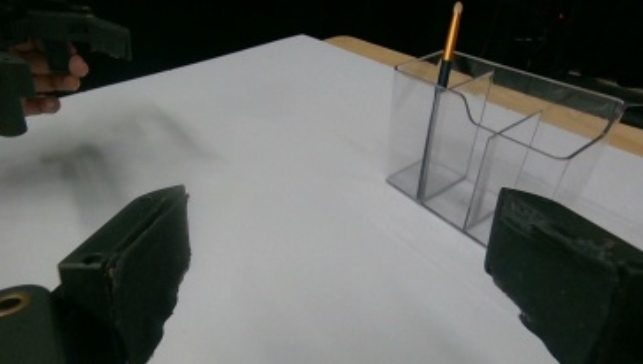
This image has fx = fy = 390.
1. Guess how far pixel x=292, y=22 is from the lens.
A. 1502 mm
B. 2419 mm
A. 1502 mm
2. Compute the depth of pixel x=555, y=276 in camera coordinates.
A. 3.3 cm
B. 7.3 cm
B. 7.3 cm
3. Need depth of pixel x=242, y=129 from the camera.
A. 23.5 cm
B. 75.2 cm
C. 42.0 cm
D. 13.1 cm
C. 42.0 cm
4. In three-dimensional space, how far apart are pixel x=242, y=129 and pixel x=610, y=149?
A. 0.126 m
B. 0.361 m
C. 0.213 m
B. 0.361 m
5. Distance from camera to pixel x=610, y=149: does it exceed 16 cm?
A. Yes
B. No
A. Yes
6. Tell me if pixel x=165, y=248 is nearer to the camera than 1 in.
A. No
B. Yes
A. No
